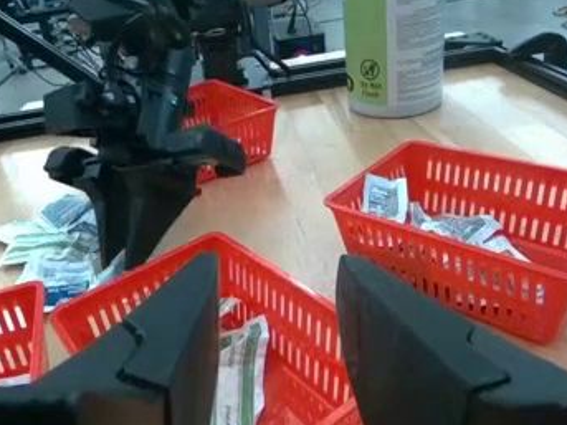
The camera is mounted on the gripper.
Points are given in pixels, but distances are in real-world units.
### What distance separates pixel column 71, row 70 from pixel column 43, row 230?
It's about 30.2 cm.

### From this vantage point, how far off is pixel column 138, row 43?
Roughly 37.0 cm from the viewpoint.

### What distance is there between pixel column 200, row 118 and pixel column 138, row 43?
About 25.9 cm.

### What is the distance between the camera and pixel column 505, row 353?
It's 7.1 cm away.

### Tell me how far into the scene pixel column 85, row 199 sits, measured from the camera.
About 48.2 cm.

